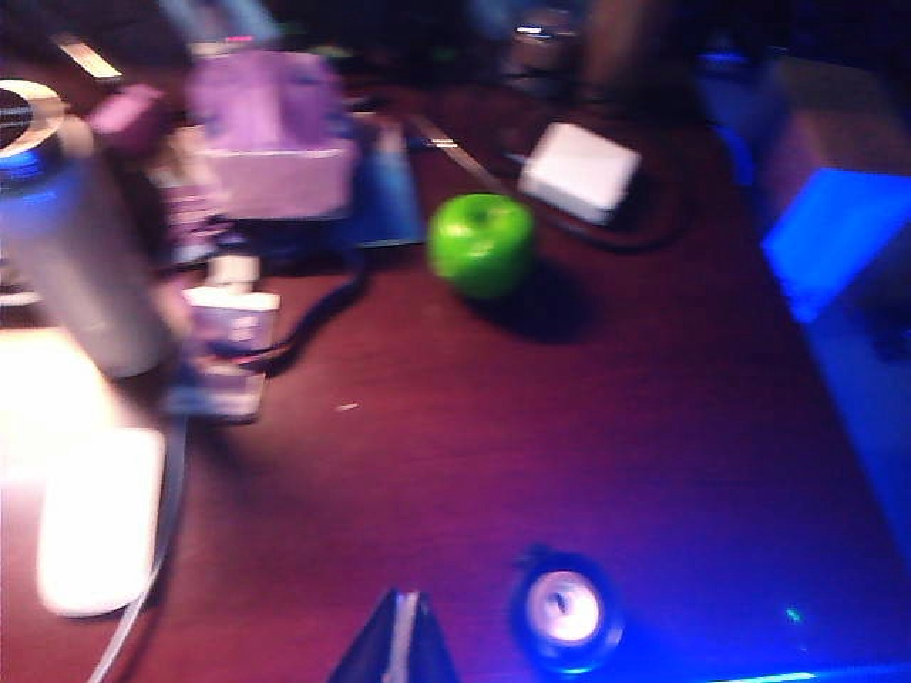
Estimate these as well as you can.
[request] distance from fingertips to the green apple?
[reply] 39.2 centimetres.
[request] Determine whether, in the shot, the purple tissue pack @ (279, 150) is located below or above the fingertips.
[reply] Above.
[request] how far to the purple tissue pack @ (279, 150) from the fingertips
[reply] 42.2 centimetres.
